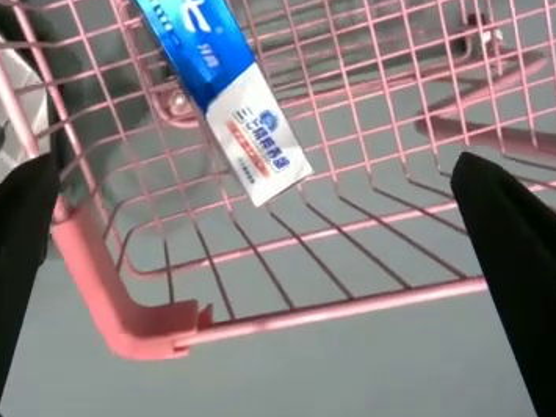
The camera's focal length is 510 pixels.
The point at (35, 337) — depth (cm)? 99.4 centimeters
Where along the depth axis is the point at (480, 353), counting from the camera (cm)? 115.6 centimeters
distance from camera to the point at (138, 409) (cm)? 109.4 centimeters
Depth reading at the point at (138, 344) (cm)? 24.4 centimeters
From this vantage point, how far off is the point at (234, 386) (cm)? 110.5 centimeters
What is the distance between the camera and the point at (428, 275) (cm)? 108.7 centimeters
